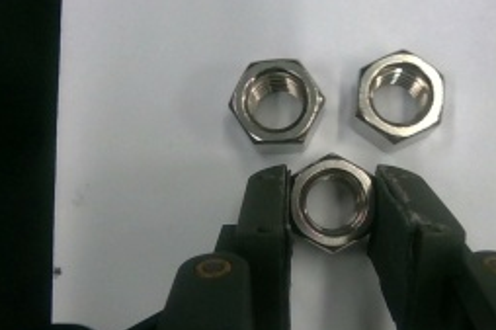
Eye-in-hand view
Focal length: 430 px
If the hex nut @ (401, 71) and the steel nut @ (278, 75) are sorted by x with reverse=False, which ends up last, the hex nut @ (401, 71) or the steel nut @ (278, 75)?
the hex nut

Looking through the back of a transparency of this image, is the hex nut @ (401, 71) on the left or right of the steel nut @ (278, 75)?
left

